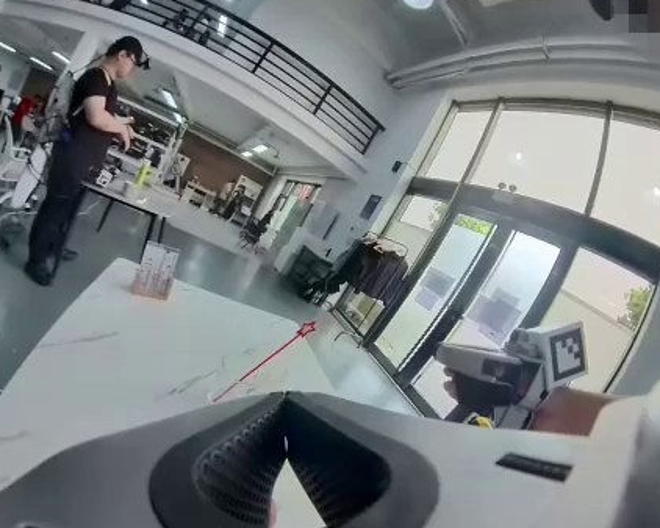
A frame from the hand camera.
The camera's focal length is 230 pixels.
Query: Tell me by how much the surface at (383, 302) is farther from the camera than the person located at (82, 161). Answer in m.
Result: The surface at (383, 302) is farther by 2.46 m.
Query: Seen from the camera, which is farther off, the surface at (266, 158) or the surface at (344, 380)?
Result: The surface at (266, 158), by depth.
